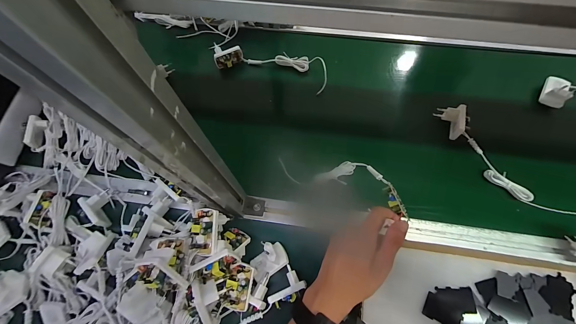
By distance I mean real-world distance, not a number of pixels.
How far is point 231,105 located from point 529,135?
67.2 cm

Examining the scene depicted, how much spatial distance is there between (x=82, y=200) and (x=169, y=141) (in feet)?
1.214

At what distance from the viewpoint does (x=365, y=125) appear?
0.770m

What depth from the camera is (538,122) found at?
53.7 cm

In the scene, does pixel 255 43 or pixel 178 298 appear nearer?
pixel 178 298

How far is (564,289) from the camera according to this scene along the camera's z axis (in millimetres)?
369

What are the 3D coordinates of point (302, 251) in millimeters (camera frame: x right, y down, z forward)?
(24, 155, 430)

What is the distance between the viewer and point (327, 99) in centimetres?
72.2

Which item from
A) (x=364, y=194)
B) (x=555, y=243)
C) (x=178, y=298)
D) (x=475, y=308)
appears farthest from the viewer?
(x=364, y=194)

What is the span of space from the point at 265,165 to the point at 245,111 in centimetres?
15.9

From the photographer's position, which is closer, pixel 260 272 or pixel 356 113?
pixel 260 272

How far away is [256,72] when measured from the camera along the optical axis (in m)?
0.601

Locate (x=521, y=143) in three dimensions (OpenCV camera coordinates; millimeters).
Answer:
(530, -41, 568)

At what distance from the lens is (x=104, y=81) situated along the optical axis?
0.116 metres

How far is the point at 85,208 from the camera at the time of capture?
0.416 meters

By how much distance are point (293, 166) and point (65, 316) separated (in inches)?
21.37

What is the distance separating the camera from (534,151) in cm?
54.9

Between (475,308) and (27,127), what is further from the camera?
(27,127)

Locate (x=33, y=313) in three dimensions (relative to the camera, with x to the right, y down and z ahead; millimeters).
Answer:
(-391, 232, 383)

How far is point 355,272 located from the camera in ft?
0.998

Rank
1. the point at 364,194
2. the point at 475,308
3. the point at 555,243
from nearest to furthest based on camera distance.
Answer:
the point at 475,308 < the point at 555,243 < the point at 364,194

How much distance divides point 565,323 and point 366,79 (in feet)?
2.044

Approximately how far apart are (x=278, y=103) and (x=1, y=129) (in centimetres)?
55.0
